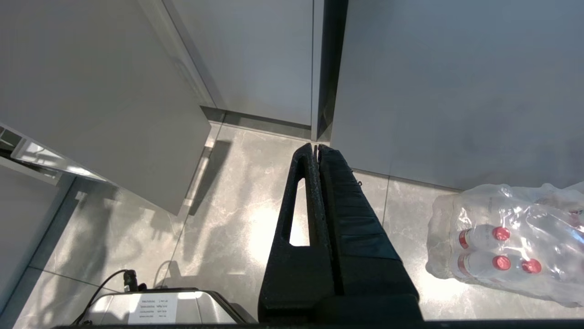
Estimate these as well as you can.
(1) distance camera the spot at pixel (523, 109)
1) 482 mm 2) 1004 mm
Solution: 1
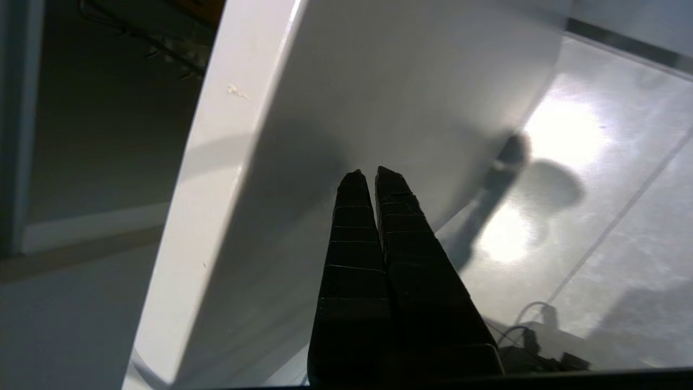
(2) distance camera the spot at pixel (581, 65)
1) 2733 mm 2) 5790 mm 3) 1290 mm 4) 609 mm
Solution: 4
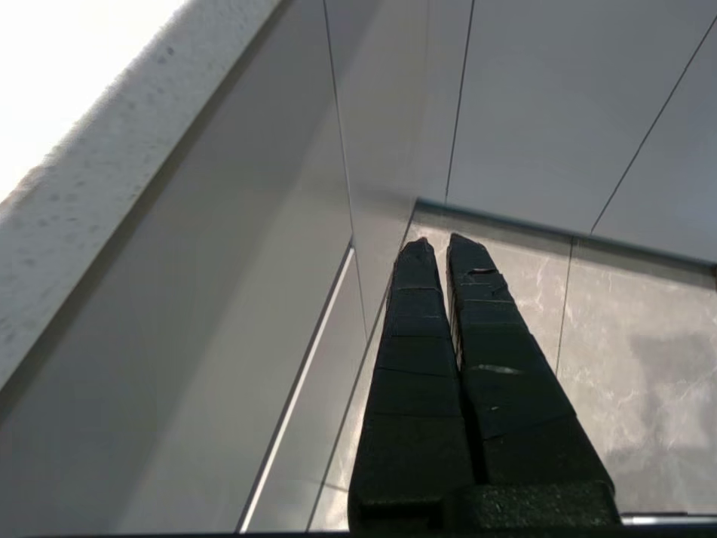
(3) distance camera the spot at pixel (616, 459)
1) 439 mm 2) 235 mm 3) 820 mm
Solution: 3
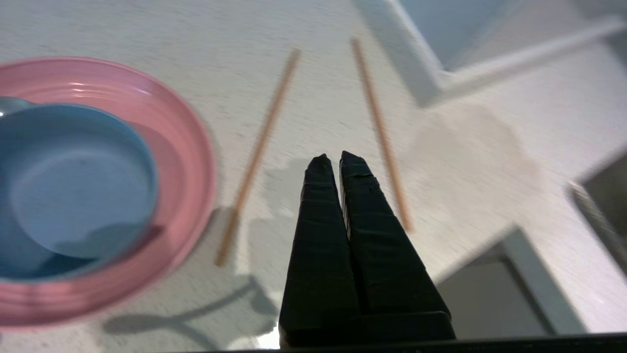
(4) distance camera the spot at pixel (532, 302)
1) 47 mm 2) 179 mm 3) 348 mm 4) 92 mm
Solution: 3
